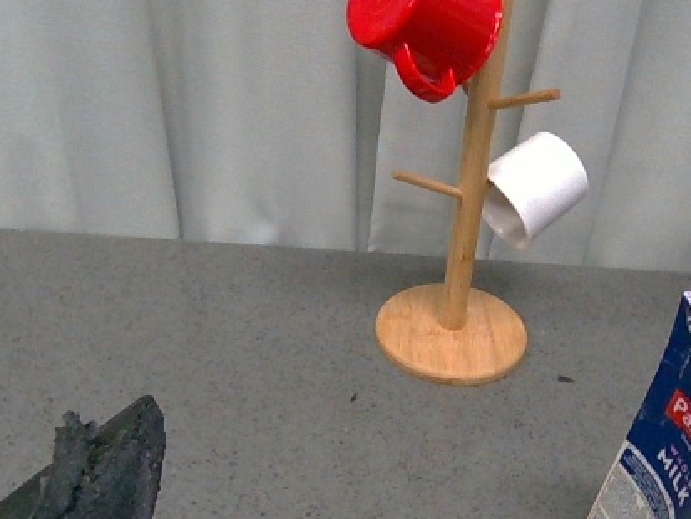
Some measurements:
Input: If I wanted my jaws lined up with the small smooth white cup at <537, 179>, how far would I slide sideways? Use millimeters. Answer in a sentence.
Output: Taken left-right from the claw, the small smooth white cup at <537, 179> is located 111 millimeters to the right.
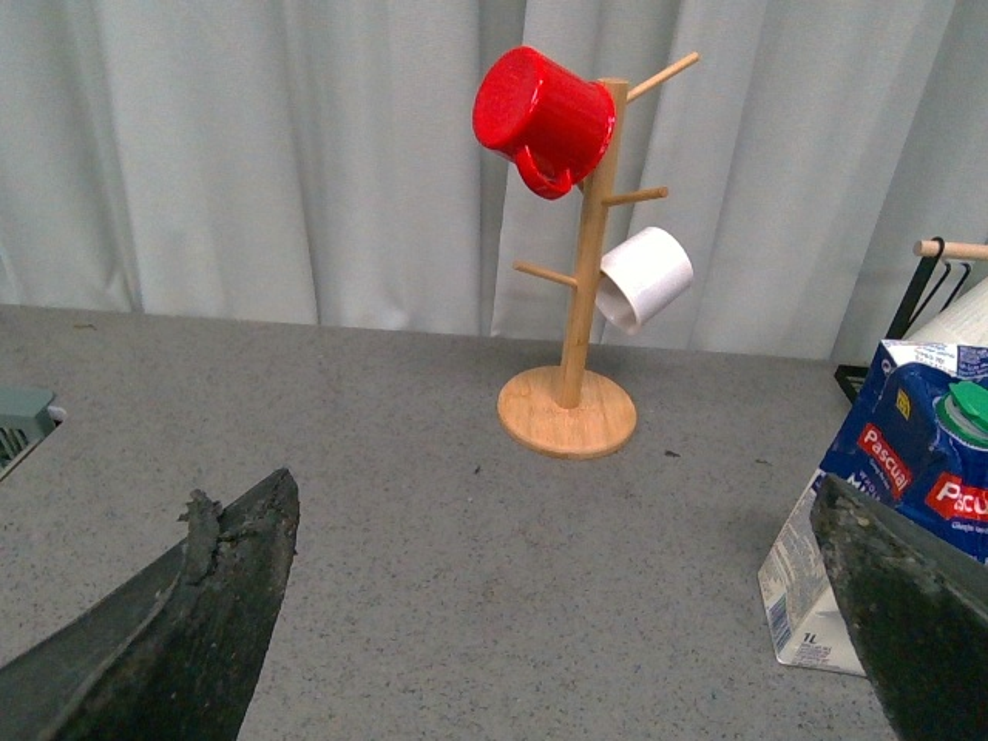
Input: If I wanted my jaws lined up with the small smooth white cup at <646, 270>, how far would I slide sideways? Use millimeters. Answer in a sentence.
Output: Taken left-right from the claw, the small smooth white cup at <646, 270> is located 114 millimeters to the right.
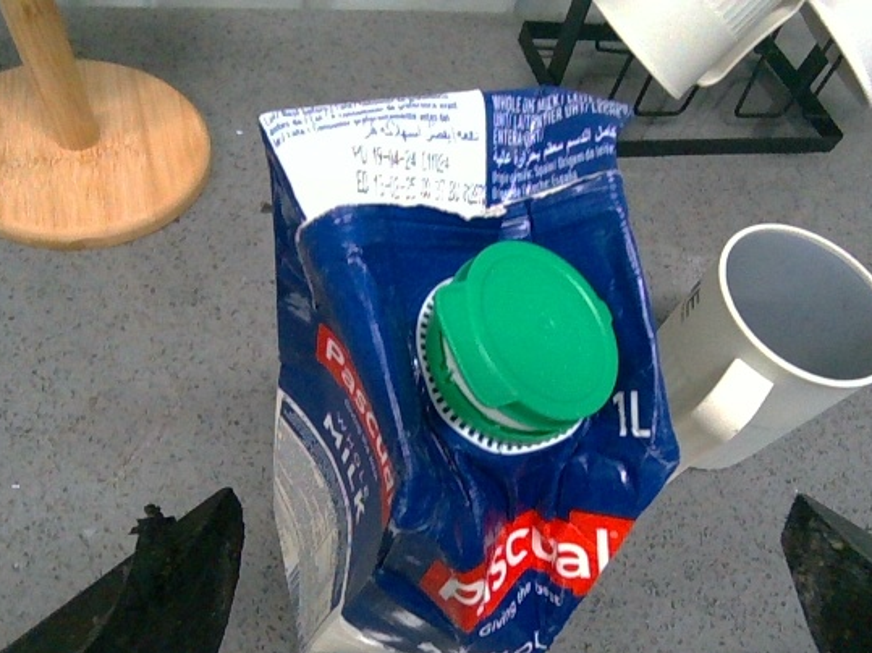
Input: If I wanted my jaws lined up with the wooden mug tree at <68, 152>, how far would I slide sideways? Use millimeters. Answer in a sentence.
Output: Taken left-right from the claw, the wooden mug tree at <68, 152> is located 205 millimeters to the left.
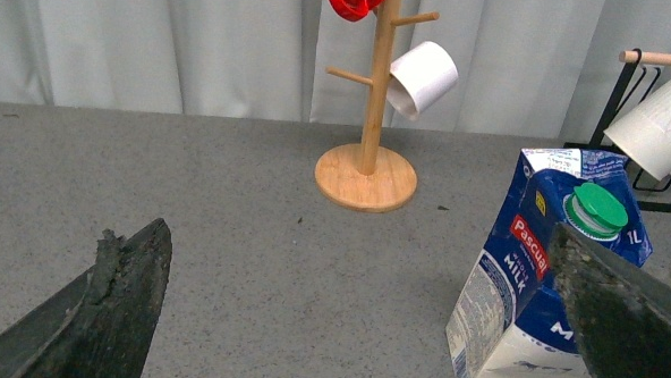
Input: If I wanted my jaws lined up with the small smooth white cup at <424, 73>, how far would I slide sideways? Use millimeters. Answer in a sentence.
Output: Taken left-right from the claw, the small smooth white cup at <424, 73> is located 111 millimeters to the right.
